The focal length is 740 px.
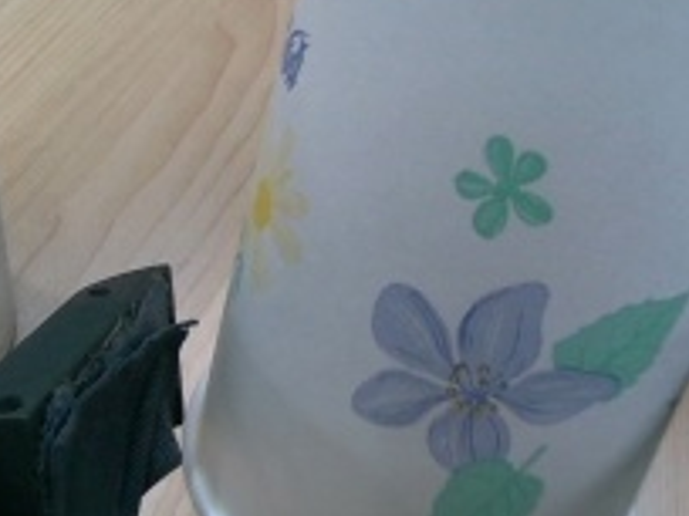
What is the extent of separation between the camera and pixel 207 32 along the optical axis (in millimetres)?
332

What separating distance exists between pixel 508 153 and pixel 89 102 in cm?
25.2

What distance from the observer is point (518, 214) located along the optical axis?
65mm

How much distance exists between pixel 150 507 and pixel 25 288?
0.261 feet

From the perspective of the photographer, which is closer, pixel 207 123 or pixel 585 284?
pixel 585 284

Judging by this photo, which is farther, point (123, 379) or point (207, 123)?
point (207, 123)

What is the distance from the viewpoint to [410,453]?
0.076 meters

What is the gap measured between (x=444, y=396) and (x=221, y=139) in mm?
231

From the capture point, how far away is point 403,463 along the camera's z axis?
7.6 cm

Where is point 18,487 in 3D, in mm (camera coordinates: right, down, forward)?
(-29, 21, 66)

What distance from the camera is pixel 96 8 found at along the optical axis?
324 mm

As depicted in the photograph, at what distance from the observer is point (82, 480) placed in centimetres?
7.1

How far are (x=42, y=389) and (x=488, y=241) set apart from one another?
0.043 meters

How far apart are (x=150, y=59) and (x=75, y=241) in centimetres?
10.3

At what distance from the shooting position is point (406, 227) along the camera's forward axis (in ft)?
0.221

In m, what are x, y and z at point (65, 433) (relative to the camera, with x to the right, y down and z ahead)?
(-0.026, 0.016, 0.068)

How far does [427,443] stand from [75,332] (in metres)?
0.039

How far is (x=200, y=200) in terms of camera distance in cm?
26.5

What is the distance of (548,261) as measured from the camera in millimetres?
66

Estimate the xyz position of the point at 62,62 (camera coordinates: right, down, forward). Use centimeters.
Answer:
(-10.9, -7.6, 29.6)
